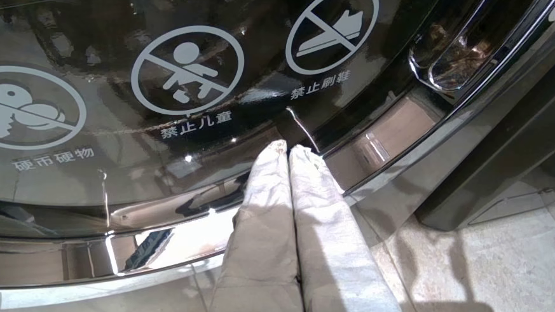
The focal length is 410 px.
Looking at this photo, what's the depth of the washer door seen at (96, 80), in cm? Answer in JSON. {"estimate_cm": 17.6}
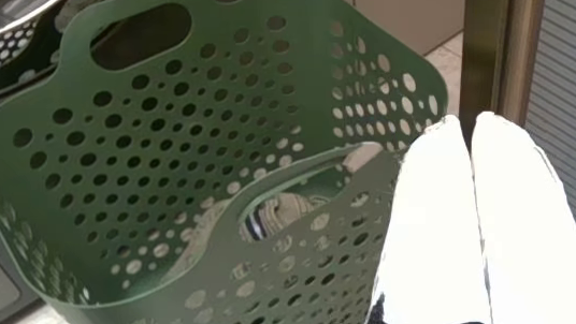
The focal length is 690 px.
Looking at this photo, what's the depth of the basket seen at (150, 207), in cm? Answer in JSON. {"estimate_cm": 81.5}
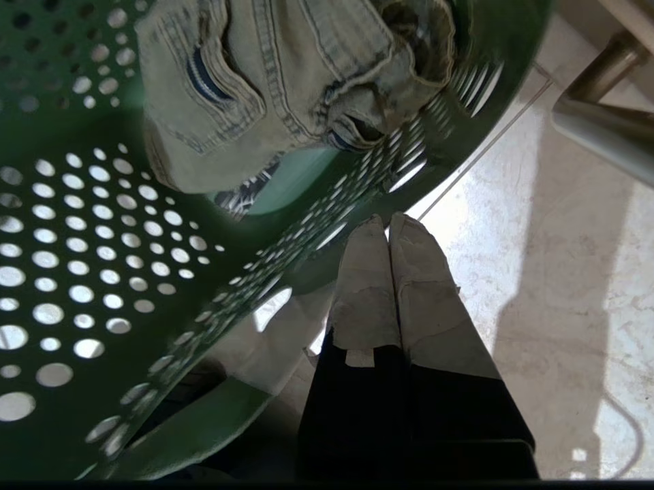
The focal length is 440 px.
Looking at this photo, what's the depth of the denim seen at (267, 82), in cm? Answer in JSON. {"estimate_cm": 30.2}
